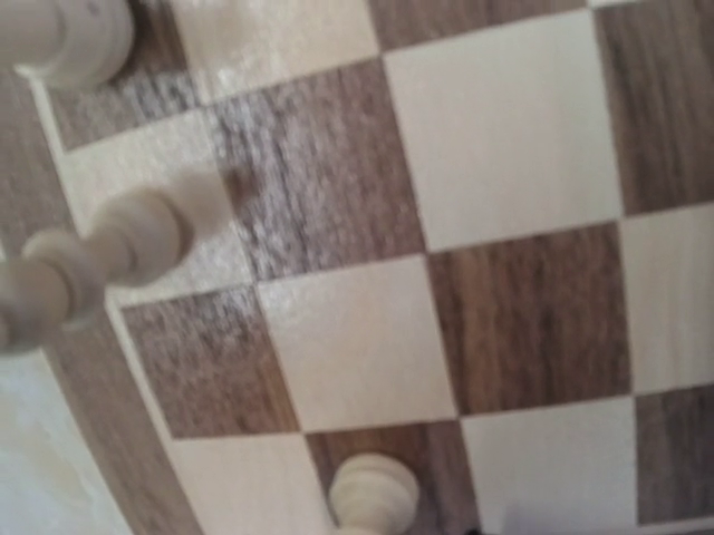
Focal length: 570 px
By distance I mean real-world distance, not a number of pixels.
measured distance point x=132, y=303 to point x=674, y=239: 9 centimetres
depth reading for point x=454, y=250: 9 centimetres
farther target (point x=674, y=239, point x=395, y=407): Point x=395, y=407
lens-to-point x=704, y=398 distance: 9 centimetres
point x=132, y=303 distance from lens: 10 centimetres
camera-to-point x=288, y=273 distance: 9 centimetres
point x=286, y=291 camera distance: 10 centimetres
